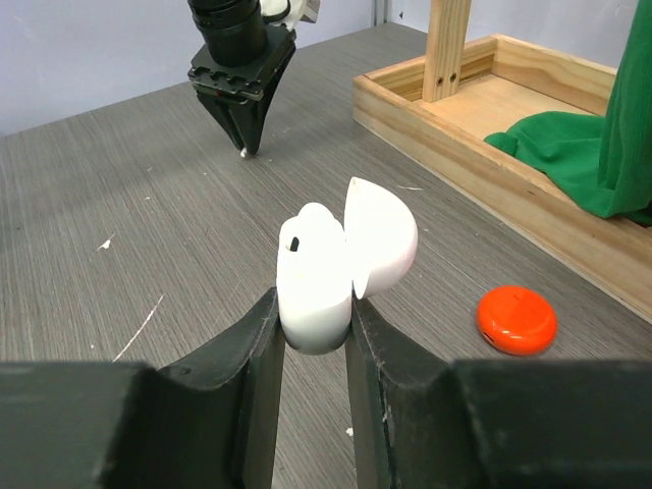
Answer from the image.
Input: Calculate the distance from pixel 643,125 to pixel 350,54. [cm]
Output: 52.8 cm.
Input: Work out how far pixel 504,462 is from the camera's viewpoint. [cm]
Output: 2.9 cm.
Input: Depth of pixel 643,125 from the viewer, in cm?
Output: 21.1 cm.
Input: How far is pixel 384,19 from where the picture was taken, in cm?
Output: 80.4 cm.
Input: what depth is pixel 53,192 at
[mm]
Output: 434 mm.
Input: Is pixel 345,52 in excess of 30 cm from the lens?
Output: Yes.
